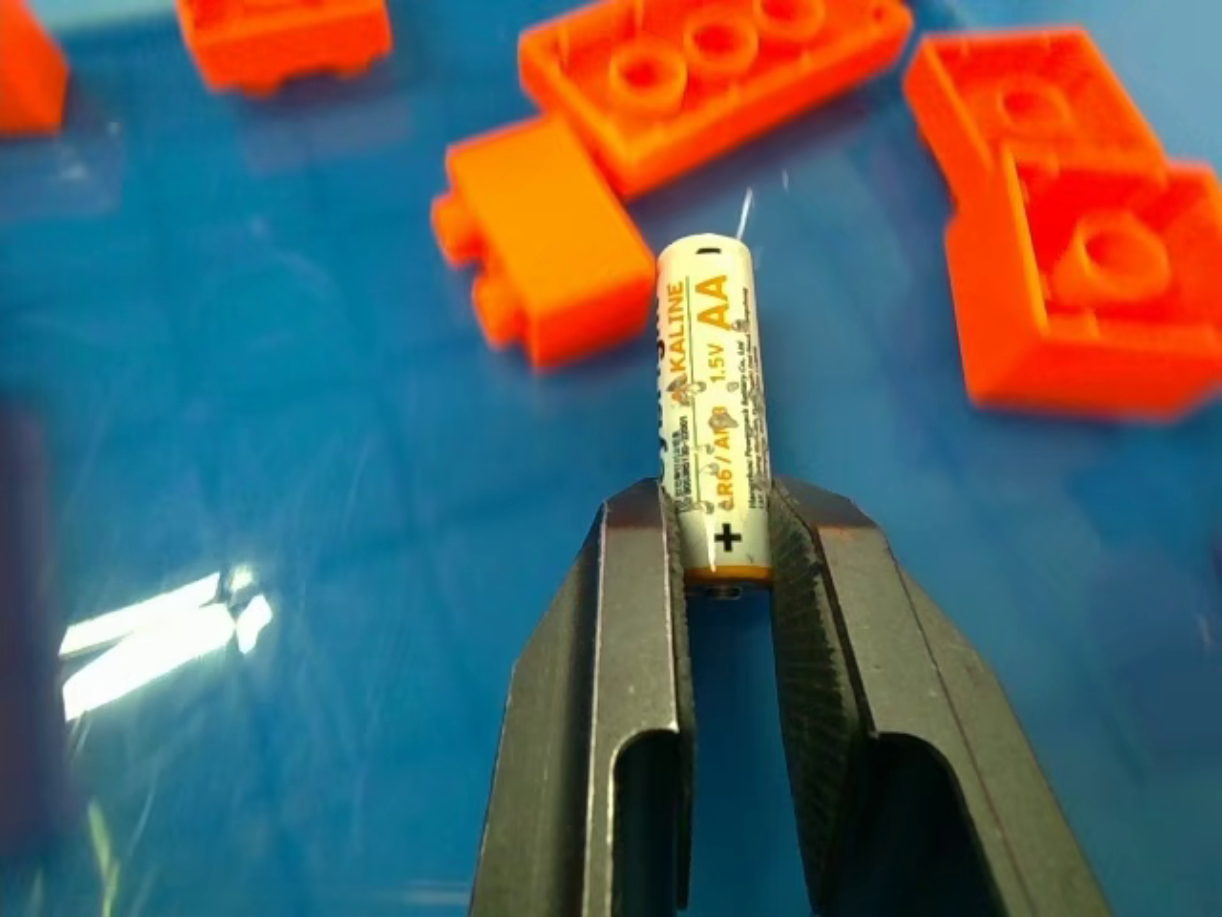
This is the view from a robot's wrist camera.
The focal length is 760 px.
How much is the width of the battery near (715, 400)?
It's about 0.014 m across.

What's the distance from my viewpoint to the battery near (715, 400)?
The battery near (715, 400) sits about 0.101 m away.

